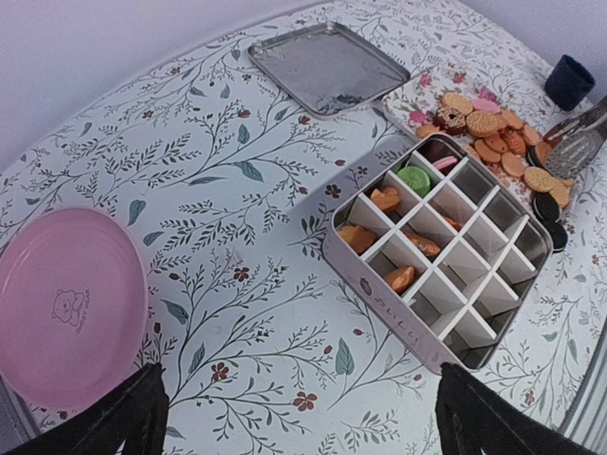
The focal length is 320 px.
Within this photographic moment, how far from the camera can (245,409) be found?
236mm

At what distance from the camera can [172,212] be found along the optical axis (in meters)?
0.31

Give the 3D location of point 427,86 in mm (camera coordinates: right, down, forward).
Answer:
(191, -205, 433)

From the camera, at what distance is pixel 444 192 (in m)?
0.30

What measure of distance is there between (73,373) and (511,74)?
0.81 m

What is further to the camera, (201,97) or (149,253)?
(201,97)

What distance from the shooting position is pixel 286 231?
0.31 m

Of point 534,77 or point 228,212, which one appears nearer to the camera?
point 228,212

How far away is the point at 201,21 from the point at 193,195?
312mm

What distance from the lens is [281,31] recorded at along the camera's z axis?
1.549ft

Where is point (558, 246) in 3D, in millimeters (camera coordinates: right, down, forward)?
(305, 28, 299)

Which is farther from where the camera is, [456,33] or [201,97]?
[456,33]

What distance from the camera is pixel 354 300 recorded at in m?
0.29

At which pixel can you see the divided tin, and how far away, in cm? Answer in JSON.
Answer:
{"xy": [437, 238], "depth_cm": 28.1}

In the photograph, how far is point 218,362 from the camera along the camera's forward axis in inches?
9.94

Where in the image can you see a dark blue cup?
(571,81)

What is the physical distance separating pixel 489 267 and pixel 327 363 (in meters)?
0.17

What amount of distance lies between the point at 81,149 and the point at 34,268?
16.4cm

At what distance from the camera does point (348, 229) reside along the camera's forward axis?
28.9 centimetres

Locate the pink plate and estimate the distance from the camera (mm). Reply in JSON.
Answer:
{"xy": [65, 302], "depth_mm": 254}
